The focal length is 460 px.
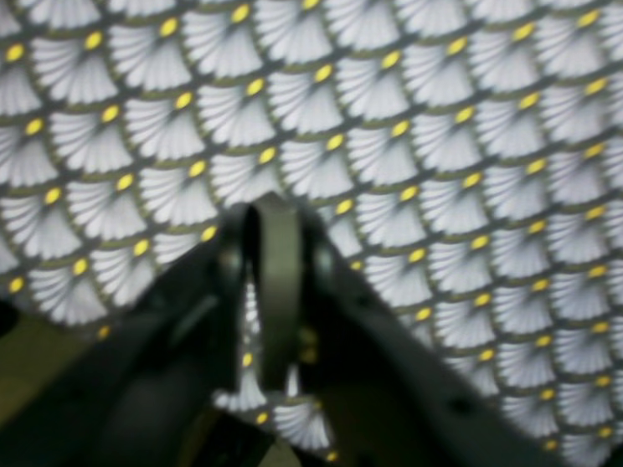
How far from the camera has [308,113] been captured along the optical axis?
18.7cm

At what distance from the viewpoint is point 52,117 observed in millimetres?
165

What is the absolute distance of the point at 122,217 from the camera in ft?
0.576

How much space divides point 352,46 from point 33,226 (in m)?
0.145

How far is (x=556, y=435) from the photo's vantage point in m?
0.231

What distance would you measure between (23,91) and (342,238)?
13.7 centimetres

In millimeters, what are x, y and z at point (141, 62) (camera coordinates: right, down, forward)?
(-65, -65, 170)

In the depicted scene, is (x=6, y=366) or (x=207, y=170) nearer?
(x=207, y=170)

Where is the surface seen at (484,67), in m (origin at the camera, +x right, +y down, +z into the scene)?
(0.070, -0.068, 0.199)

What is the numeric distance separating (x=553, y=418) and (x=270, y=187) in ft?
0.581

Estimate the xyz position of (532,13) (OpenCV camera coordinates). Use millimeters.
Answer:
(89, -89, 200)

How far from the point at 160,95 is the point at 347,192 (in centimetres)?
8.4

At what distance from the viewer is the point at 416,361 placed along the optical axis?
72 millimetres

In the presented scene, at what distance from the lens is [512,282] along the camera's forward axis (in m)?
0.216

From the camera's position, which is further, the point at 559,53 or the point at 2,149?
the point at 559,53

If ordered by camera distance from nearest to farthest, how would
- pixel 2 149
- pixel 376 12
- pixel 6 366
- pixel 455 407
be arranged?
pixel 455 407, pixel 2 149, pixel 376 12, pixel 6 366

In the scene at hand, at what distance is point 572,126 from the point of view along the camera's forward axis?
0.211 metres

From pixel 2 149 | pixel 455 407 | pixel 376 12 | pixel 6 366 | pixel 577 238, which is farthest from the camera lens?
pixel 6 366

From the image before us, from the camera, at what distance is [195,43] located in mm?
174

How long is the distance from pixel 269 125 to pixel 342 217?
0.048m

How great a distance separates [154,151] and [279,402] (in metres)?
0.120

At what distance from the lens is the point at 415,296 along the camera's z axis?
0.207 metres

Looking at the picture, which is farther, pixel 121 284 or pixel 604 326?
pixel 604 326
